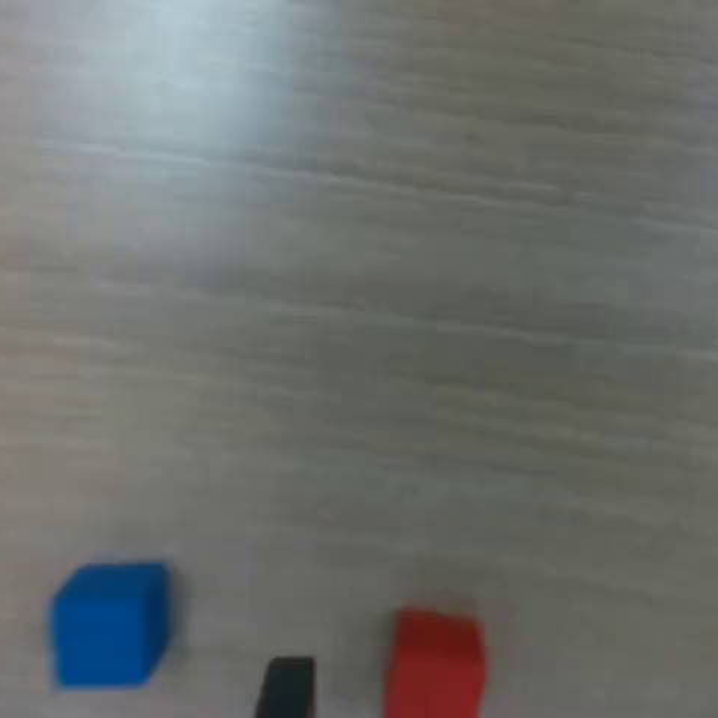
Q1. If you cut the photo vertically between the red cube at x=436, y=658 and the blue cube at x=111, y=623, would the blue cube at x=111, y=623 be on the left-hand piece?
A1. yes

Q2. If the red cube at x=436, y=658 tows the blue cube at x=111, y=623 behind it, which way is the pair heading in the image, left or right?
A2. right

